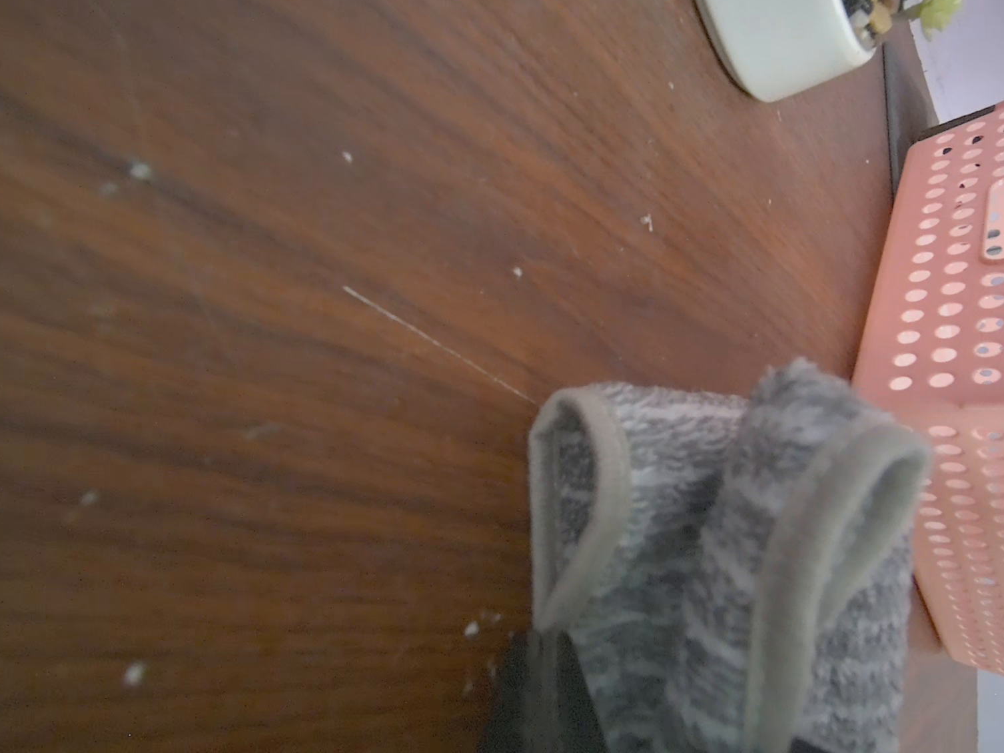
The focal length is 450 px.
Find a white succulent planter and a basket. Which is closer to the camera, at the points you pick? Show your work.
White succulent planter: pixel (769, 1), depth ≈ 14.5 cm
Basket: pixel (978, 362), depth ≈ 19.6 cm
Compare the depths: 14.5 < 19.6
Answer: white succulent planter
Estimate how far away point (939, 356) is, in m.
0.211
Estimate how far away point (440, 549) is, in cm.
9.2
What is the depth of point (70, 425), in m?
0.060
